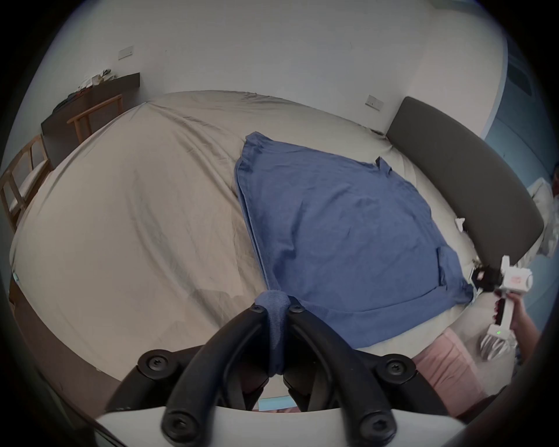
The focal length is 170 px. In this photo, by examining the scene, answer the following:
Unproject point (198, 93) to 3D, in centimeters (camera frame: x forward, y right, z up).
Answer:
(83.1, -56.7, 91.5)

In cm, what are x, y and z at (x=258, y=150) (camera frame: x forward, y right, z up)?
(39.6, -5.6, 19.1)

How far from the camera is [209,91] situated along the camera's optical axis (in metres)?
0.89

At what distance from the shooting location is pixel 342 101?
1082mm

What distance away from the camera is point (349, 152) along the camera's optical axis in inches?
22.65

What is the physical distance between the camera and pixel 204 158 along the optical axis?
1.079 feet

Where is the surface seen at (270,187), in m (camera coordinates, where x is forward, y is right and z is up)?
(0.302, -0.016, 0.069)

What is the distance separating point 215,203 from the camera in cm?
25.3

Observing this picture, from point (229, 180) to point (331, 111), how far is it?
134.5cm

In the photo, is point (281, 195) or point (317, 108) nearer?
point (281, 195)

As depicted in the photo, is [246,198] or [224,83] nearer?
[246,198]

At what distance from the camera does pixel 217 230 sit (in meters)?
0.22

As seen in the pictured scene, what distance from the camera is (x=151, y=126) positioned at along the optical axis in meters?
0.41

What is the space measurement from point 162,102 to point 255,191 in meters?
1.03

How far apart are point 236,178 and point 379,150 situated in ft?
2.91

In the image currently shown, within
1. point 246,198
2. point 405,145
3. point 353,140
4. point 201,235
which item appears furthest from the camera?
point 405,145

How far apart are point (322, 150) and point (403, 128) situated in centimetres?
124.0

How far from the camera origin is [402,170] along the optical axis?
0.69m

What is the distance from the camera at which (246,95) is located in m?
0.93

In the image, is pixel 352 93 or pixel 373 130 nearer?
pixel 352 93

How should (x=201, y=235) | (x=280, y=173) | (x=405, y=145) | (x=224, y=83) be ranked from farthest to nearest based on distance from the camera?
(x=405, y=145)
(x=224, y=83)
(x=280, y=173)
(x=201, y=235)

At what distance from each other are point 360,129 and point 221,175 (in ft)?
4.05

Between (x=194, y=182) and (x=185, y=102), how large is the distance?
0.80 metres
